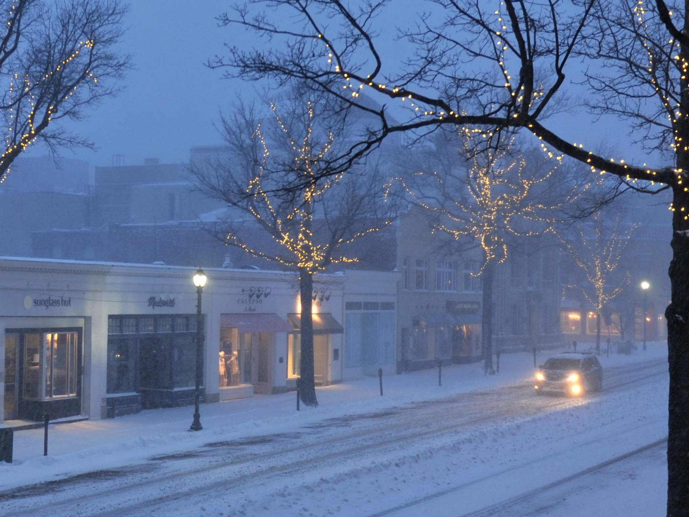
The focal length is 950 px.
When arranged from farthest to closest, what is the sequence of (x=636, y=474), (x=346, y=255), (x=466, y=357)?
(x=466, y=357)
(x=346, y=255)
(x=636, y=474)

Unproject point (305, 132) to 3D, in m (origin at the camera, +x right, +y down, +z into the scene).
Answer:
(-1.38, -4.44, 33.16)

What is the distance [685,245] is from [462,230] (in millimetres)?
37391

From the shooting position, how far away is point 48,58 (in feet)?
67.6

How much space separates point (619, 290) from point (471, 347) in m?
15.6

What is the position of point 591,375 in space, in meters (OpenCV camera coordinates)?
(9.29, 4.37, 36.70)

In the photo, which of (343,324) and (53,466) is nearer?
(53,466)

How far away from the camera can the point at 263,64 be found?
923cm

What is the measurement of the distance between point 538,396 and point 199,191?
589 inches

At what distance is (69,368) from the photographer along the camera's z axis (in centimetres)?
2881

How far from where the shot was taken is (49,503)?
16.4 metres

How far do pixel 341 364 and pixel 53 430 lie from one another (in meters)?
18.0

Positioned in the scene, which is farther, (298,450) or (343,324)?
(343,324)

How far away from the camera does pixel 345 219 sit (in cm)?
3393

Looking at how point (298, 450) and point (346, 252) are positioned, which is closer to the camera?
point (298, 450)

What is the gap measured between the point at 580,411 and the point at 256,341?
13285 millimetres

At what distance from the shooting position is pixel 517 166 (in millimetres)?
50383

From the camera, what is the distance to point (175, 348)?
33056 millimetres

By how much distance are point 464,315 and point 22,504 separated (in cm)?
4121

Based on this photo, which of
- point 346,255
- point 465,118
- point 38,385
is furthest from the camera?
point 346,255

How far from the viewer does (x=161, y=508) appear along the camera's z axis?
15751 mm

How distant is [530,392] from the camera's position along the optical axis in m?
37.5

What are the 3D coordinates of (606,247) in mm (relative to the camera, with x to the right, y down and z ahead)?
(19158, -880, 71134)
